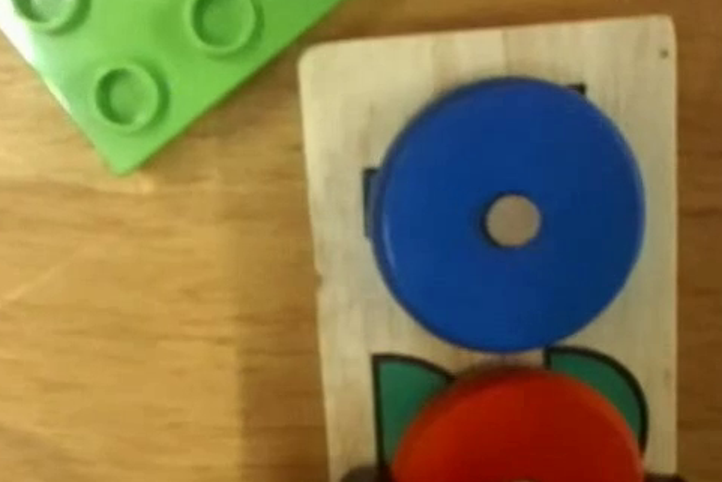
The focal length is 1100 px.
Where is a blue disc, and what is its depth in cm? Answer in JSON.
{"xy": [511, 137], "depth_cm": 14.7}
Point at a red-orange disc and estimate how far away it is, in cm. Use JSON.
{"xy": [517, 430], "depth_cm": 15.4}
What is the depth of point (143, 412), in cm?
18.0
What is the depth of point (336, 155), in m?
0.16
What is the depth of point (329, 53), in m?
0.16
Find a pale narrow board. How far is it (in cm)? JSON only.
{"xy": [370, 81], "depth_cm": 15.7}
